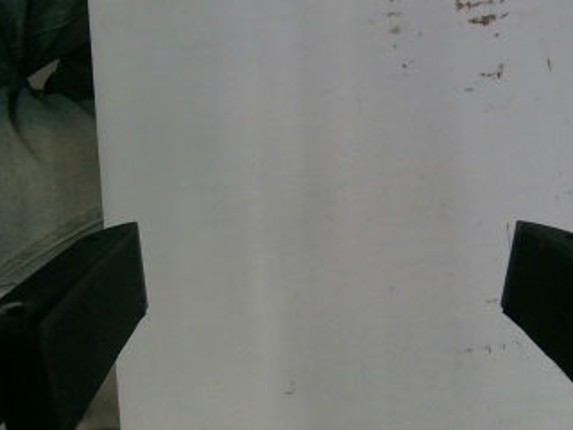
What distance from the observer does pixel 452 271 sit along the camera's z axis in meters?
0.229

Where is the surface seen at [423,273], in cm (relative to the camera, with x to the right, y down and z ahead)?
(8.1, 3.4, 22.9)

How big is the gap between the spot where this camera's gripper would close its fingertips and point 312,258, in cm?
11.9

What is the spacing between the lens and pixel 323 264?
230mm

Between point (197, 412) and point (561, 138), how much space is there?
0.888 feet

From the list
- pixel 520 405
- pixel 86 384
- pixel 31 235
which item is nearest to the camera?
pixel 86 384

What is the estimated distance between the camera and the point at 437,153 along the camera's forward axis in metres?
0.232

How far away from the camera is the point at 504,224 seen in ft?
0.755

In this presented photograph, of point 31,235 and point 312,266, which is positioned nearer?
point 312,266

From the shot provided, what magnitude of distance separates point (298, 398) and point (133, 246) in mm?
174

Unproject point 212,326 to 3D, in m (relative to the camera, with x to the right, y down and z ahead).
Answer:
(-0.044, 0.066, 0.229)

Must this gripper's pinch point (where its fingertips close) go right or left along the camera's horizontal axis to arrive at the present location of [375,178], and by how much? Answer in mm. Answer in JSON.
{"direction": "right", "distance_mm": 44}

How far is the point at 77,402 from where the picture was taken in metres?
0.069

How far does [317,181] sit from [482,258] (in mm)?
108

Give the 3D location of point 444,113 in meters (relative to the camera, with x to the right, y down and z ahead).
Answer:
(0.095, -0.061, 0.233)

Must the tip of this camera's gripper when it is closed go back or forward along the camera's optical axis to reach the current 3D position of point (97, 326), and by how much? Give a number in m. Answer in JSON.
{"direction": "back", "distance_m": 0.037}

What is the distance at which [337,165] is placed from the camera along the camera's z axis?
0.232 meters

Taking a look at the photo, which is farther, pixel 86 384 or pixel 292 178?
pixel 292 178

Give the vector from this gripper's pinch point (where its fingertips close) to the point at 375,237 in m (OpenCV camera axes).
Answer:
(0.043, 0.007, 0.118)

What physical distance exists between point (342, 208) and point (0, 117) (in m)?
0.313

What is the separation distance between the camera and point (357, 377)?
22.7 centimetres

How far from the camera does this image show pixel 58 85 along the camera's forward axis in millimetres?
575

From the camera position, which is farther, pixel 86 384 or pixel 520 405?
pixel 520 405

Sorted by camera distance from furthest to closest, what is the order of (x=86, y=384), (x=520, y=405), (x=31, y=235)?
(x=31, y=235) → (x=520, y=405) → (x=86, y=384)

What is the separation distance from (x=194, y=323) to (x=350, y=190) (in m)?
0.121

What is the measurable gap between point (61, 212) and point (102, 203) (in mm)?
122

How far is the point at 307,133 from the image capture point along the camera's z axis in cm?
23.3
